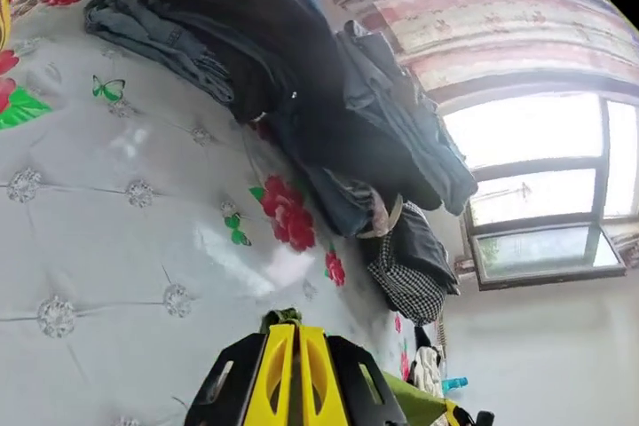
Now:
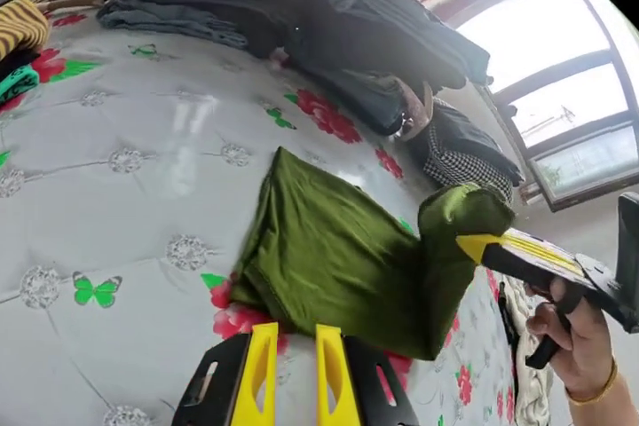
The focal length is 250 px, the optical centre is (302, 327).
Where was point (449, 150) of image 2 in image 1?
[398, 264]
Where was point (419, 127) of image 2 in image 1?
[376, 234]
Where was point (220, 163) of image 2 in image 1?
[159, 315]
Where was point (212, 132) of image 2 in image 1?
[155, 264]
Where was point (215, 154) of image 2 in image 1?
[155, 302]
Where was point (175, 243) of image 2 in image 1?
[115, 425]
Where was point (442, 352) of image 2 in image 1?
out of view
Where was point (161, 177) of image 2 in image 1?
[96, 343]
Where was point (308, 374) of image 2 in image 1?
out of view
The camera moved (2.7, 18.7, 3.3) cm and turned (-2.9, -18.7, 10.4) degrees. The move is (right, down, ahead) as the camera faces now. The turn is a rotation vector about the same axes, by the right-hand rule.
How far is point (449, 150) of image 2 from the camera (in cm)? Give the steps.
Same point in image 1: (398, 264)
Lens distortion: too large to triangulate
Depth ≈ 46.7 cm
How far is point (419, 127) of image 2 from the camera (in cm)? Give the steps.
Same point in image 1: (376, 234)
Lens distortion: too large to triangulate
Depth ≈ 45.9 cm
